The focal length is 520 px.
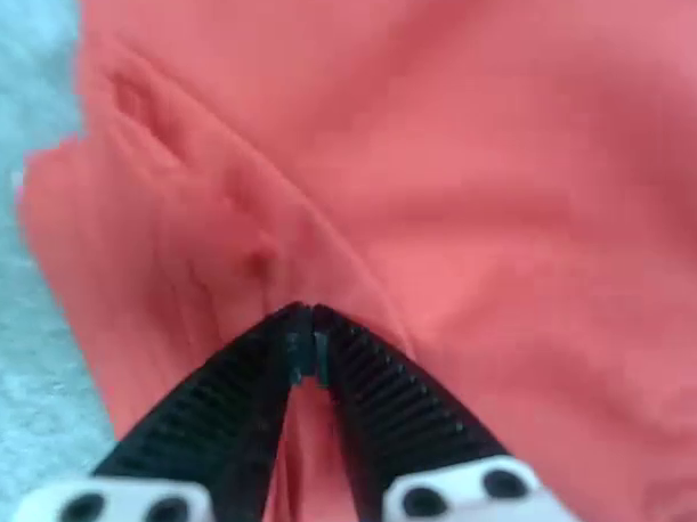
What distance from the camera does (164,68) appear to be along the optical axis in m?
0.10

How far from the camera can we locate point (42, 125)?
0.341ft

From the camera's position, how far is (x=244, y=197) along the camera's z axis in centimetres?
11.3

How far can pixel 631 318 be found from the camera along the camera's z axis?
0.422 feet

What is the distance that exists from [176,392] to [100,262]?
0.04 metres

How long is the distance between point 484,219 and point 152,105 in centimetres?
7.6

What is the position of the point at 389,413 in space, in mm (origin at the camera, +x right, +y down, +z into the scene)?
(8, 28, 96)

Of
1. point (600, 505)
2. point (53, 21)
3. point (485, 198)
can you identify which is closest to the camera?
point (53, 21)

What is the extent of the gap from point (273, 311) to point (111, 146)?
0.166 ft

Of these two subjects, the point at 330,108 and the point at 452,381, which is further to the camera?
the point at 452,381

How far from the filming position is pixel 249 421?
3.66 inches

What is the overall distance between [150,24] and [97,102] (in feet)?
0.06

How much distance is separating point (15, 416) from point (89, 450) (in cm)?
2.1

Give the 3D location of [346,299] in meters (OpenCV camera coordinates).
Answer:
(-0.001, 0.009, 0.124)

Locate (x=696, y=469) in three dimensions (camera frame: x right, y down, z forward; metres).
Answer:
(0.096, 0.057, 0.143)

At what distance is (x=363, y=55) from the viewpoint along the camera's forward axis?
103 millimetres

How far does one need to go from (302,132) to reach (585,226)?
0.07 metres

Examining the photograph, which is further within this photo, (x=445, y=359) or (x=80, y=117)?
(x=445, y=359)

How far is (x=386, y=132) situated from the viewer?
4.37 inches

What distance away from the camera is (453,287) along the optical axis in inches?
4.89

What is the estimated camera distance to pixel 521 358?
130 mm

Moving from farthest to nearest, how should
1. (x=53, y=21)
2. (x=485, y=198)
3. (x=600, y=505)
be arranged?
1. (x=600, y=505)
2. (x=485, y=198)
3. (x=53, y=21)

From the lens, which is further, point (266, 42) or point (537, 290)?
point (537, 290)
